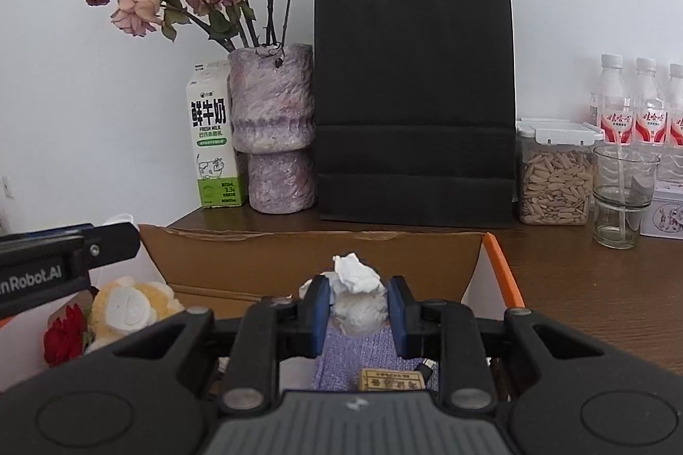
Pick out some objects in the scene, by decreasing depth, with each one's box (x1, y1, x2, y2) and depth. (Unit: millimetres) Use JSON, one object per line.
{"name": "green white milk carton", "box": [187, 60, 247, 207], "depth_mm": 585}
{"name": "stone flower vase", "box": [229, 45, 316, 214], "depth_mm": 501}
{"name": "clear plastic food container", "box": [516, 118, 603, 225], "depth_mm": 436}
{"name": "clear plastic bottle", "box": [632, 57, 667, 156], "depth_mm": 429}
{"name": "clear drinking glass", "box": [593, 144, 660, 249], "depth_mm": 368}
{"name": "red artificial flower", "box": [43, 305, 87, 367], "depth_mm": 186}
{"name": "yellow plush toy", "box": [86, 277, 184, 352], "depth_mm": 180}

